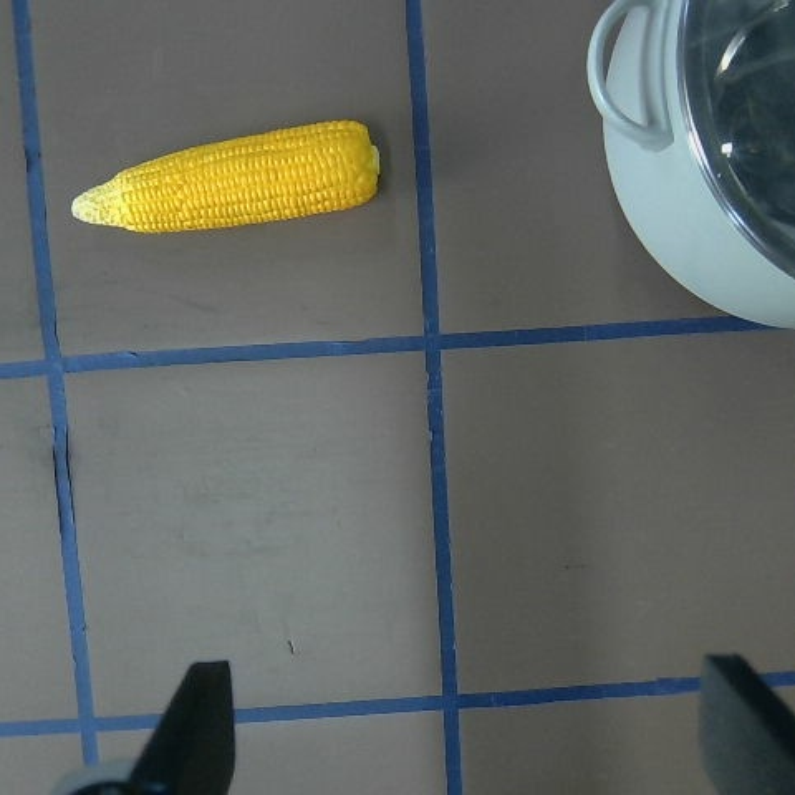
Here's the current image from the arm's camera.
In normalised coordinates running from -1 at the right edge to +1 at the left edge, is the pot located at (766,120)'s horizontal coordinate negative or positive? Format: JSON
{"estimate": "negative"}
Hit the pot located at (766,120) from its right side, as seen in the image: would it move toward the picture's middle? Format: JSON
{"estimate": "yes"}
